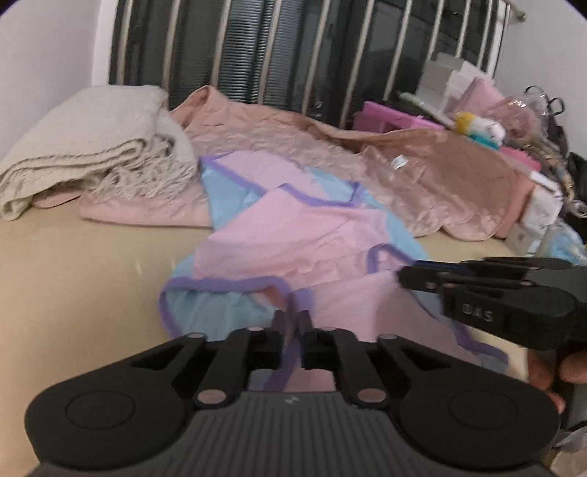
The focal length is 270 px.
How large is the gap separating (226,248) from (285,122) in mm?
598

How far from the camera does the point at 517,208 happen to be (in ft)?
1.216

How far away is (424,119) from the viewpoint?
24.36 inches

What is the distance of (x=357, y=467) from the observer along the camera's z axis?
0.125ft

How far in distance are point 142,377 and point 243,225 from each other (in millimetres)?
210

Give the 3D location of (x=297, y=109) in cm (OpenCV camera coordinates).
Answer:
(1.2, -42.1, 74.8)

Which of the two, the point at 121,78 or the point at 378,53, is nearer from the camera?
the point at 121,78

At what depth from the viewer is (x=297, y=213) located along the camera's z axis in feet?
0.970

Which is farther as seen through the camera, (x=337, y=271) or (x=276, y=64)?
(x=276, y=64)

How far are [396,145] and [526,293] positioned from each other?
55.2cm

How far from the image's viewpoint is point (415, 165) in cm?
55.8

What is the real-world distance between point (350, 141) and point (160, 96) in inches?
17.35

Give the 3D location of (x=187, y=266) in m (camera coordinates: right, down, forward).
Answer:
(-0.086, 0.013, 0.212)

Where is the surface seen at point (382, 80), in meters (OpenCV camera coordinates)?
(0.285, -0.541, 0.723)

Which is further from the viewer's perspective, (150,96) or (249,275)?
(150,96)

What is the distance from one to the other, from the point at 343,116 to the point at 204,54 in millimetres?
457

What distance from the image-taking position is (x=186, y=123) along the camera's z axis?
1.933 ft

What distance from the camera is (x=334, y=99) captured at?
777mm

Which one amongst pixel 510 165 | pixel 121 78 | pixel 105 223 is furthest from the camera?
pixel 121 78

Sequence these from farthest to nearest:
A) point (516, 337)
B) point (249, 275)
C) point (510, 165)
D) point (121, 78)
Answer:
point (121, 78) > point (510, 165) > point (249, 275) > point (516, 337)

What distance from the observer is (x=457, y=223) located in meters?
0.406

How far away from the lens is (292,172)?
0.437 m

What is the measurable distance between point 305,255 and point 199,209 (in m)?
0.134
